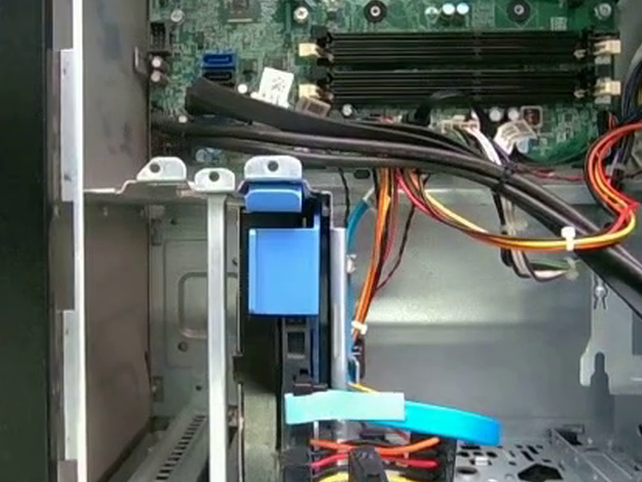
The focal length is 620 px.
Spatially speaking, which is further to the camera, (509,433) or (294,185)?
(509,433)

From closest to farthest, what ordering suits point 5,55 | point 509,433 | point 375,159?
1. point 5,55
2. point 375,159
3. point 509,433

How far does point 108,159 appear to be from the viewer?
10.65 inches

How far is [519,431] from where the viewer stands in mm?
346

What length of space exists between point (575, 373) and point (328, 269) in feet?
0.698

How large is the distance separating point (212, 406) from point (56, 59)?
114mm

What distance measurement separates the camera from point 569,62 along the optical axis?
0.321 metres

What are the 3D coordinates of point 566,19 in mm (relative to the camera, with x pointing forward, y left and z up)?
(323, -128, 116)

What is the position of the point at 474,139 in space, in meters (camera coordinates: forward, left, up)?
(0.292, -0.072, 0.048)

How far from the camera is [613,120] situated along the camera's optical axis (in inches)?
12.40

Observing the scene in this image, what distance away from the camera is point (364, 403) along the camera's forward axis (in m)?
0.181

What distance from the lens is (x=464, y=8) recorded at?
320mm

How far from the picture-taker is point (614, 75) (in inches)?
12.72

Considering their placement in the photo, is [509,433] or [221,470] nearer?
[221,470]

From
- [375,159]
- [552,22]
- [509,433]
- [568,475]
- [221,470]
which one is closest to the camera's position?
[221,470]

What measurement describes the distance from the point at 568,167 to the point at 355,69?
0.124 meters

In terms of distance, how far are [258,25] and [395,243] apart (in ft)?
0.458

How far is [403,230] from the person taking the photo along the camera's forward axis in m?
0.347

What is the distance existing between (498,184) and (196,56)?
170mm

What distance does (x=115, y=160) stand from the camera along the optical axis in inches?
11.00

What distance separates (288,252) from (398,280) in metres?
0.169

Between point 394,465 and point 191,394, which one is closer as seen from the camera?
point 394,465

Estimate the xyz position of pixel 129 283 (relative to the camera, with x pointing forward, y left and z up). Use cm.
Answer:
(30.4, 9.6, -2.1)
